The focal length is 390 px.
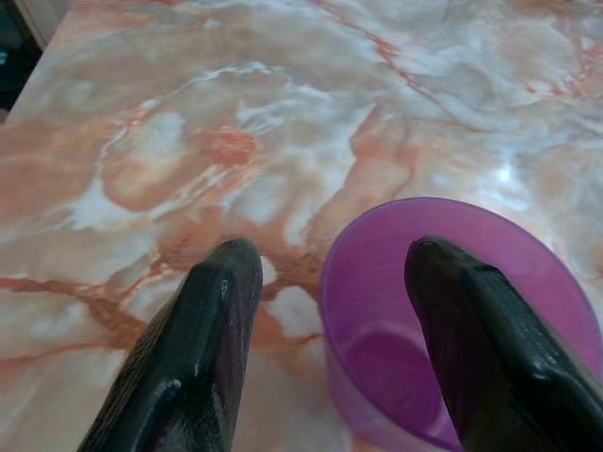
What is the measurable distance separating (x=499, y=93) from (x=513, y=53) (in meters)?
0.082

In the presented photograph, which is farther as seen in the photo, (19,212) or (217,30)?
(217,30)

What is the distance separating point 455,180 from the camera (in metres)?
0.255

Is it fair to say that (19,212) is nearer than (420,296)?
No

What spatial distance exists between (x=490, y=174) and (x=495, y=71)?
0.146 meters

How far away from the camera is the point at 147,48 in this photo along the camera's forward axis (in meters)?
0.353

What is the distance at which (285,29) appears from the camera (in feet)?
1.260

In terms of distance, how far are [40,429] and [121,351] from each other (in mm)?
40

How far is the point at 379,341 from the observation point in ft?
0.598

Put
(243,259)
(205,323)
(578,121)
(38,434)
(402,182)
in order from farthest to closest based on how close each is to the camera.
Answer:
(578,121)
(402,182)
(38,434)
(243,259)
(205,323)

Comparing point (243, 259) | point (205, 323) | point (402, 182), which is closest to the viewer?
point (205, 323)

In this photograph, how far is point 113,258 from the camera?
8.28 inches

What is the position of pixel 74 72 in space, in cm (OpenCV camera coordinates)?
(-19.4, -13.2, 32.4)

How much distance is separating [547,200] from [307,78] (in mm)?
206

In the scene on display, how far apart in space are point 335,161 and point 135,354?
0.217m

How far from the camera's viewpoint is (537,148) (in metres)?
0.280

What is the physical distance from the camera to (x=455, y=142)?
0.918 feet

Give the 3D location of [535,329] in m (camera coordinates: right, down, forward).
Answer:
(0.037, 0.016, 0.061)

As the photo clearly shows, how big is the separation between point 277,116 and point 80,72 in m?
0.180

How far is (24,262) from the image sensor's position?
0.677 ft

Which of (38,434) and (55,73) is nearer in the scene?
(38,434)

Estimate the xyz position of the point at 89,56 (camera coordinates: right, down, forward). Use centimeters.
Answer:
(-19.2, -15.4, 34.2)

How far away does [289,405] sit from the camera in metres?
0.165
